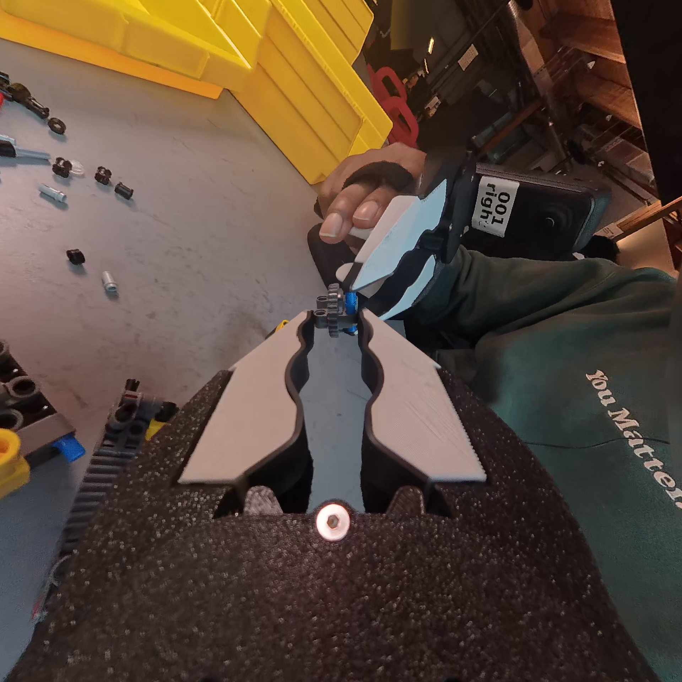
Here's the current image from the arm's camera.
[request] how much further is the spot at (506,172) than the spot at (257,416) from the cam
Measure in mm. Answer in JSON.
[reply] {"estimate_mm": 130}
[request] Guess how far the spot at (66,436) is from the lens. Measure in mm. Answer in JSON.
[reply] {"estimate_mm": 94}
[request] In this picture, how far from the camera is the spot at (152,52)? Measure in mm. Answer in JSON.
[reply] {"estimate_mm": 223}
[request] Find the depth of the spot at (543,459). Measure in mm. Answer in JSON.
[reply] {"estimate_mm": 254}
